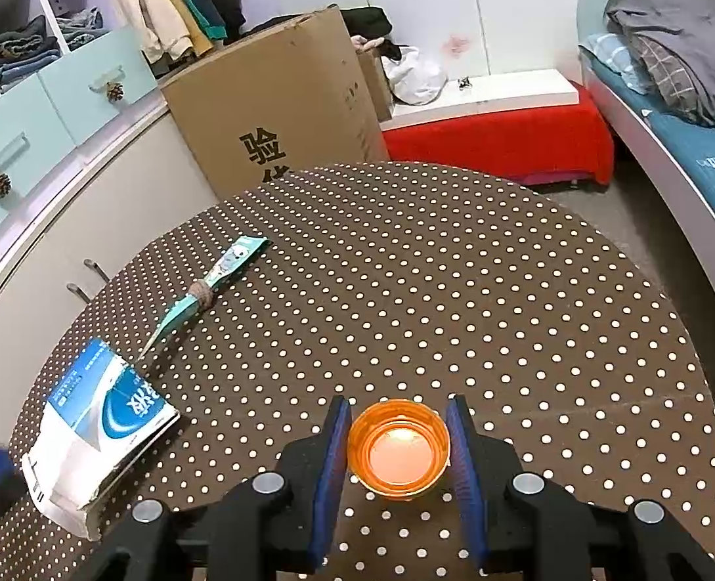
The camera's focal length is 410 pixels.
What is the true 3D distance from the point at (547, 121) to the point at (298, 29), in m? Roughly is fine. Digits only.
0.84
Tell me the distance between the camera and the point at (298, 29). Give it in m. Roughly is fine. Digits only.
0.76
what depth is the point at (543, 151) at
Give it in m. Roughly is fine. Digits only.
1.21
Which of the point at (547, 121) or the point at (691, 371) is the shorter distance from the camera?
point at (691, 371)
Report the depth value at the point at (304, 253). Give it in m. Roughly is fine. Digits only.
0.31
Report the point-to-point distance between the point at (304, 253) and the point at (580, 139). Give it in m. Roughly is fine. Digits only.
1.24
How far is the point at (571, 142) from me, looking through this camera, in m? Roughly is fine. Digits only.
1.16
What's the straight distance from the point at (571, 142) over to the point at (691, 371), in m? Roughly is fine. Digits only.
1.28
